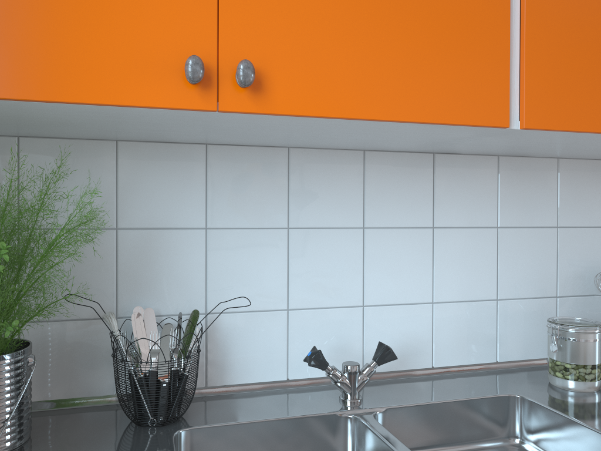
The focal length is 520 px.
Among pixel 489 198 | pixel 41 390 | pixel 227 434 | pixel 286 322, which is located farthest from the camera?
pixel 489 198

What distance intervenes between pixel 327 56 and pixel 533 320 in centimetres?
95

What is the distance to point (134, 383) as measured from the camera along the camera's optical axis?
1003 mm

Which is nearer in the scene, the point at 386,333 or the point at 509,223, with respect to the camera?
the point at 386,333

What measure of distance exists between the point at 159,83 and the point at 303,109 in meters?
0.22

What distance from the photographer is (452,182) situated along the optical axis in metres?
1.30

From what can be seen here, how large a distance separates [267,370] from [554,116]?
78 cm

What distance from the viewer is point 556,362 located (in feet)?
3.91

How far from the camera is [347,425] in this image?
1040 mm

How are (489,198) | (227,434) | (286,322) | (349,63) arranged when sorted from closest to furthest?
(349,63), (227,434), (286,322), (489,198)

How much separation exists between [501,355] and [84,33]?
1207 mm

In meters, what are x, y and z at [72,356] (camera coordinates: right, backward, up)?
(-0.44, -1.07, -0.28)

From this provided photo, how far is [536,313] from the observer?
1372 mm

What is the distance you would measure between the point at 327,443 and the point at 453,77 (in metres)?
0.73

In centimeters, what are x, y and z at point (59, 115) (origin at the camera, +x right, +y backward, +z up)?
(-36, -82, 16)

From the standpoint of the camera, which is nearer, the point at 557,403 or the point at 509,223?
the point at 557,403

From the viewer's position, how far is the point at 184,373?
3.29ft

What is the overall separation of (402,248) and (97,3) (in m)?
0.85

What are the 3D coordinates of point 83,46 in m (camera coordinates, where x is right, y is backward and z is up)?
(-0.28, -0.73, 0.24)

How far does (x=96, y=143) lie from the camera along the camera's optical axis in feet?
3.53

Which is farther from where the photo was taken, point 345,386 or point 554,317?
point 554,317

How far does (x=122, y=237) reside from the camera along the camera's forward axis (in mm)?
1091

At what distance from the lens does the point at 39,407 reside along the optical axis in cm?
104
